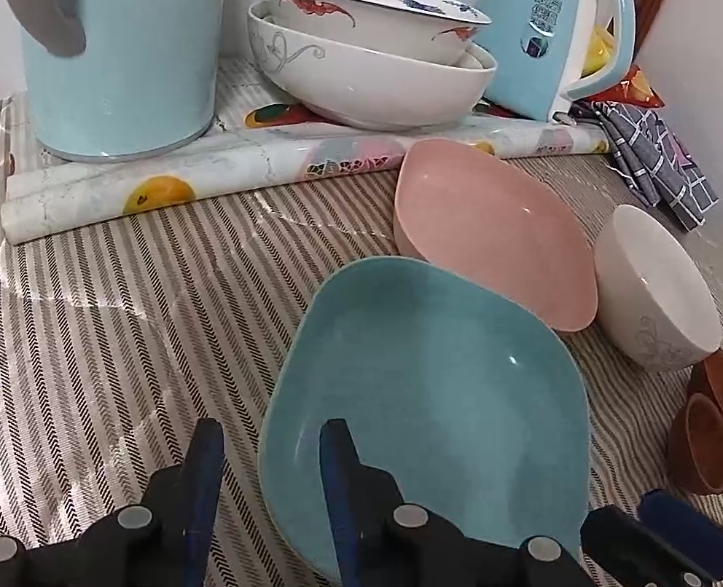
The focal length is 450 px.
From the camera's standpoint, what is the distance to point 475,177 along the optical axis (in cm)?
31.7

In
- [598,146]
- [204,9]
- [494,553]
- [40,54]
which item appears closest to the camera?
[494,553]

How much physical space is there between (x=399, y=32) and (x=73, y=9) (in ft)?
0.612

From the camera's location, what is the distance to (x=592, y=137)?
0.453m

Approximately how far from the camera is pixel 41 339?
0.518 ft

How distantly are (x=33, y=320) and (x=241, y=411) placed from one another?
0.105 m

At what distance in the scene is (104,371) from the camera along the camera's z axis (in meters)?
0.162

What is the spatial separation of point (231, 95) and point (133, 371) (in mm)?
242

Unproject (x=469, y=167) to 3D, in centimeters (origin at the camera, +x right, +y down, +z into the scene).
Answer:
(8.2, -9.1, 31.4)

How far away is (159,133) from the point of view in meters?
0.233

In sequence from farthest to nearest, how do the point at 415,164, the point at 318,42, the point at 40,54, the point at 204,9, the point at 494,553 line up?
the point at 415,164 → the point at 318,42 → the point at 204,9 → the point at 40,54 → the point at 494,553

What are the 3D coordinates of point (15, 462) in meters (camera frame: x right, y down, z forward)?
(-0.130, 0.066, 0.125)

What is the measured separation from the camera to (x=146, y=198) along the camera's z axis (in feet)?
0.674

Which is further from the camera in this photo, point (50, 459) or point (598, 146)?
point (598, 146)

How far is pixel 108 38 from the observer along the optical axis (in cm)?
17.4

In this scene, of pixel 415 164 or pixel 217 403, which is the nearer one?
pixel 217 403

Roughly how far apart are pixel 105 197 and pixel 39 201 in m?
0.035

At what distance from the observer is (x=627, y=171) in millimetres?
472

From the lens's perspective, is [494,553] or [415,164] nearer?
[494,553]

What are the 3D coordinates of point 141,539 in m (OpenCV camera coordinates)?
(-0.037, 0.043, 0.063)

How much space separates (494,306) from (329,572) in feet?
0.461

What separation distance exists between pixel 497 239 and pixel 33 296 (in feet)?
0.924

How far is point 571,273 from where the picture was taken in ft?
0.934
